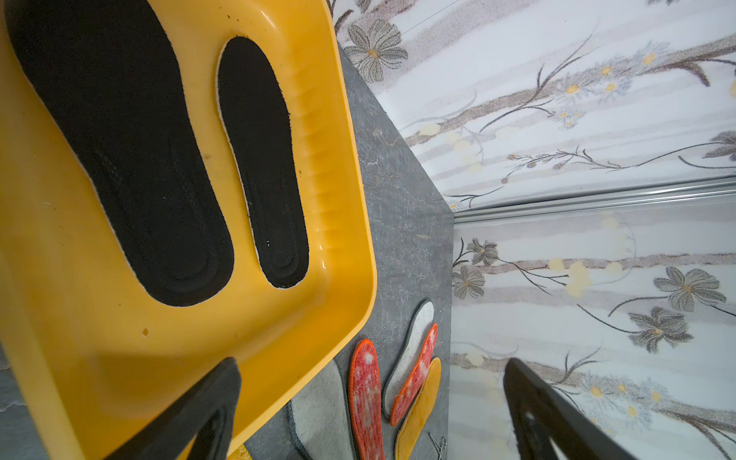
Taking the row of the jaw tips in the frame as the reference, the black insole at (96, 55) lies above it.
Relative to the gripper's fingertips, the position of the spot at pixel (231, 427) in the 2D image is lower.
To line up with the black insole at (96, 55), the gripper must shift left.
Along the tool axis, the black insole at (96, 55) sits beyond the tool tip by 12.6 centimeters.
